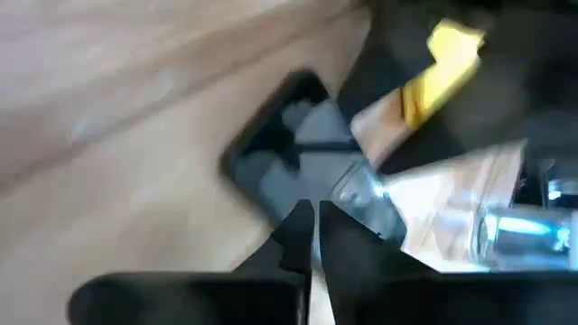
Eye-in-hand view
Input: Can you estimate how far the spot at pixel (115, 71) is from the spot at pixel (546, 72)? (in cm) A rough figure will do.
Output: 16 cm
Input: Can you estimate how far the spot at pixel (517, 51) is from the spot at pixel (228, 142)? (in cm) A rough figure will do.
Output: 13 cm
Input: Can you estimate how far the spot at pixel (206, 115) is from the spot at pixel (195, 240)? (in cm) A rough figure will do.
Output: 5 cm
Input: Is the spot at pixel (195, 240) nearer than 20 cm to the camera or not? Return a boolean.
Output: True
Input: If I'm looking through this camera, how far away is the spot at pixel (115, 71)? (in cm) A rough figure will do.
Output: 10 cm
